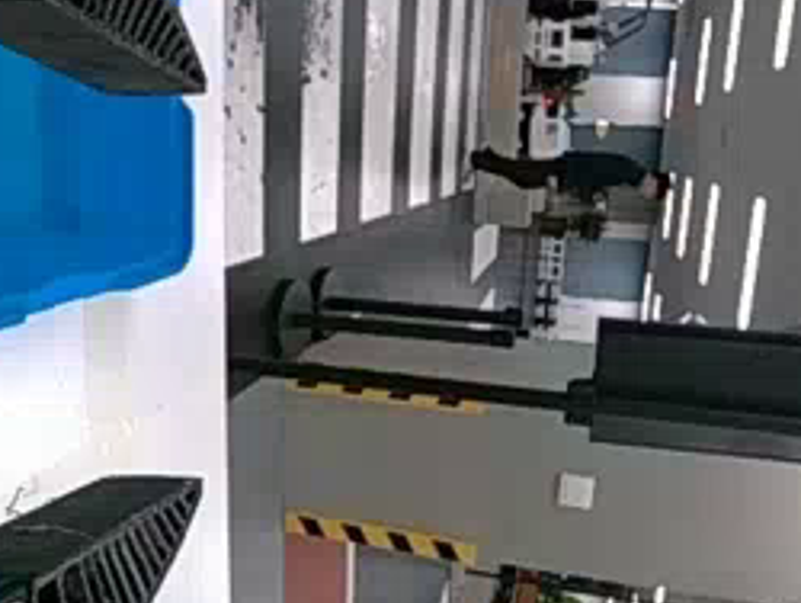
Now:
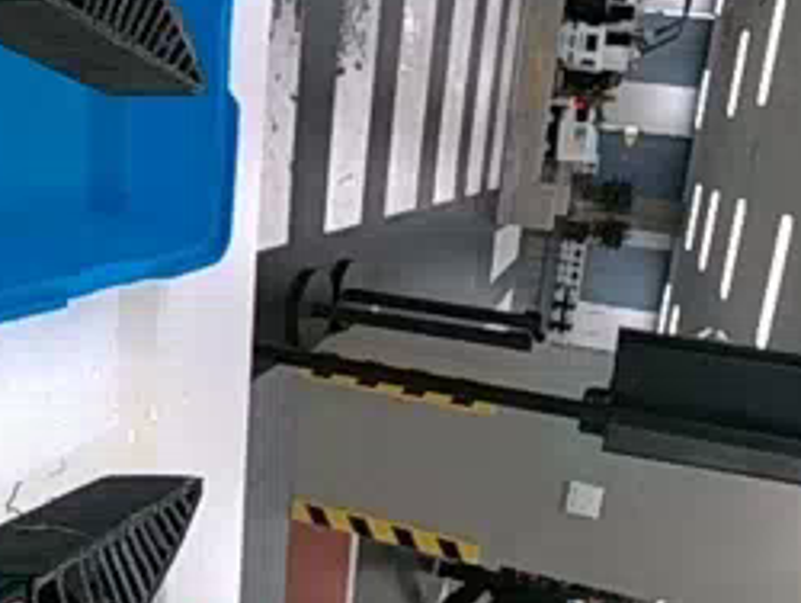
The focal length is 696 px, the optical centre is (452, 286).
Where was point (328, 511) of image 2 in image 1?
[321, 521]
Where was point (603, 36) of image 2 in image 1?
[569, 32]
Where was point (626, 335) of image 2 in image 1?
[607, 325]
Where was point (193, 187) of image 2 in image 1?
[151, 198]
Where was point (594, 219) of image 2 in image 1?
[571, 214]
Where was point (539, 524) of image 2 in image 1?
[534, 519]
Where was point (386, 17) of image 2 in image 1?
[349, 24]
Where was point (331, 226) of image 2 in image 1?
[306, 235]
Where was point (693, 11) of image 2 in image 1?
[656, 2]
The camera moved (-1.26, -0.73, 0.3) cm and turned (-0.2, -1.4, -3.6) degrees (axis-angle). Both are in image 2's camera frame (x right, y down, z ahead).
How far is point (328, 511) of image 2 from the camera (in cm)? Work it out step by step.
In image 1: (321, 521)
Lens distortion: small
Corrected for the turn = (321, 521) rotated by (0.2, 1.4, 3.6) degrees = (324, 509)
Parallax in x = 324 - 328 = -4 px, too small to triangulate
Estimated depth ≈ 277.2 cm
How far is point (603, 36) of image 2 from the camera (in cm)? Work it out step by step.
In image 1: (569, 32)
Lens distortion: small
Corrected for the turn = (569, 32) rotated by (0.2, 1.4, 3.6) degrees = (603, 36)
Parallax in x = 603 - 603 = 0 px, too small to triangulate
Estimated depth ≈ 905.7 cm
